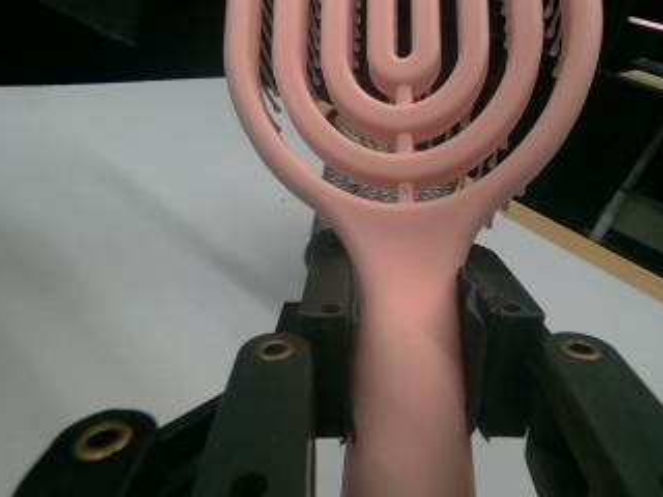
<question>Distance from camera to the surface at (9, 232) minus distance to the surface at (117, 458): what is it?</question>
<answer>about 219 mm</answer>
<question>Checking: how far is the surface at (112, 114) from my camera right now?</question>
<answer>about 434 mm</answer>
<question>Which is the more faraway one, the surface at (119, 355) or the surface at (610, 210)?</question>
<answer>the surface at (610, 210)</answer>
<question>Find the depth of the surface at (166, 324).</question>
<answer>about 239 mm</answer>
<question>What's the distance between the surface at (502, 473) and the surface at (166, 324)?</question>
<answer>about 180 mm</answer>
